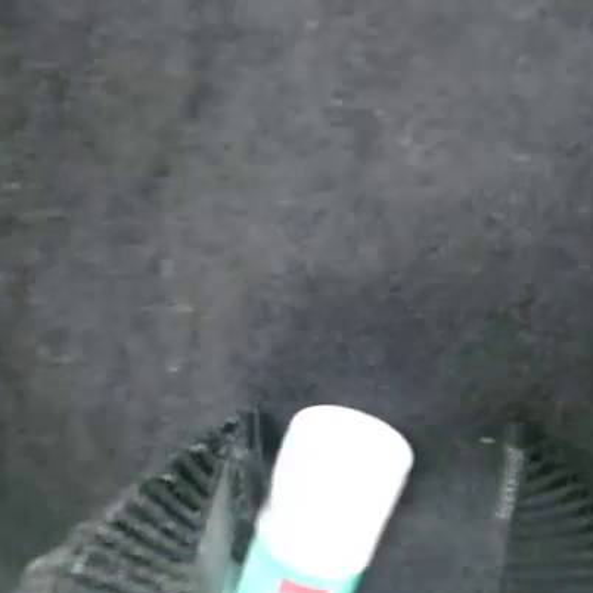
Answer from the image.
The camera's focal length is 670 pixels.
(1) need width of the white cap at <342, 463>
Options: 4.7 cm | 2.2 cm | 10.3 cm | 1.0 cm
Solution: 2.2 cm
